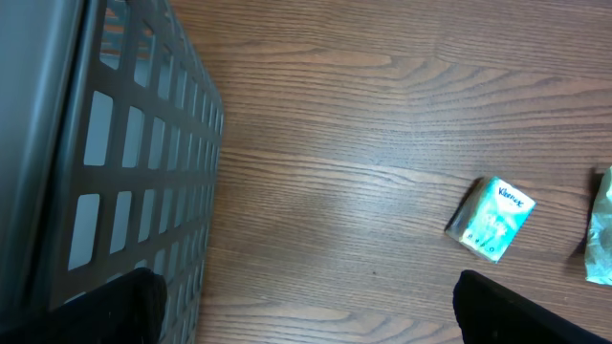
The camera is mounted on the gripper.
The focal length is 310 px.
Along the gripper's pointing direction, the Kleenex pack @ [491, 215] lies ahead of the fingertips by 18.6 cm.
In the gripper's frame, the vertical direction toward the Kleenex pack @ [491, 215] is down.
